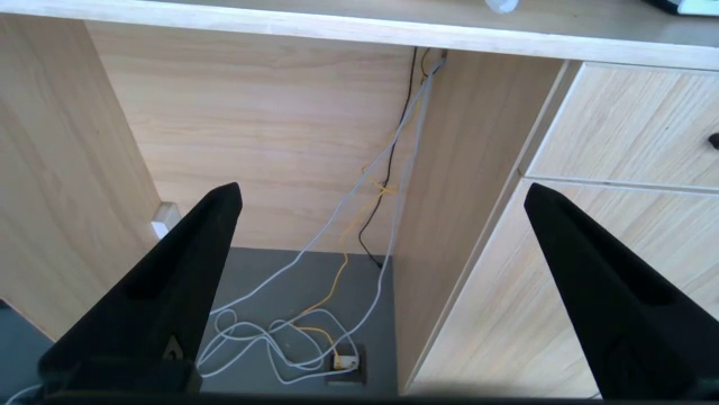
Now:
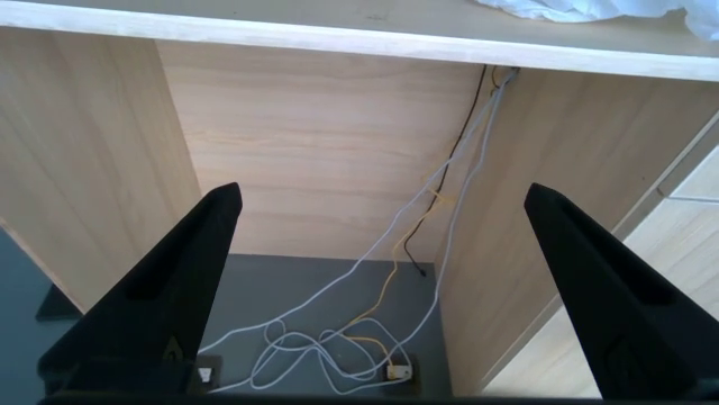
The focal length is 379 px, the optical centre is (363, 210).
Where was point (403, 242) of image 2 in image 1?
[356, 234]
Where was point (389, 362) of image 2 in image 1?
[334, 352]
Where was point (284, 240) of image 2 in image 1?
[240, 231]
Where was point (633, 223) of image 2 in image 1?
[503, 204]
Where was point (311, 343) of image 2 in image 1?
[260, 333]
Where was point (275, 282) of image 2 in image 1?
[231, 273]
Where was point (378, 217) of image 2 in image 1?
[330, 209]
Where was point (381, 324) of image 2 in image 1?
[332, 315]
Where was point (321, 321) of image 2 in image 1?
[269, 310]
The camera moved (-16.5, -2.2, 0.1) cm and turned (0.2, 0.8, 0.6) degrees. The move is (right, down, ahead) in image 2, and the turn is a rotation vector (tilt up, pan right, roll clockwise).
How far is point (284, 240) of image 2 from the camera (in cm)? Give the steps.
Match in image 1: (240, 231)
Lens distortion: small
Corrected for the turn = (240, 231) rotated by (-0.2, -0.8, -0.6) degrees = (234, 234)
Disparity in x = 234 - 284 = -50 px
Pixels from centre = 234 - 363 = -129 px
Depth = (focal length · move right - pixels from centre · move ahead) / disparity = (379 · (-16.5) - (-129) · 0.1) / (-50) = (-6253.5 - (-12.9)) / (-50) = -6240.6 / (-50) = 124.8 cm
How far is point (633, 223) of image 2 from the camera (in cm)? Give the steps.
Match in image 1: (503, 204)
Lens distortion: small
Corrected for the turn = (503, 204) rotated by (-0.2, -0.8, -0.6) degrees = (497, 204)
Disparity in x = 497 - 633 = -136 px
Pixels from centre = 497 - 363 = 134 px
Depth = (focal length · move right - pixels from centre · move ahead) / disparity = (379 · (-16.5) - 134 · 0.1) / (-136) = (-6253.5 - 13.4) / (-136) = -6266.9 / (-136) = 46.1 cm
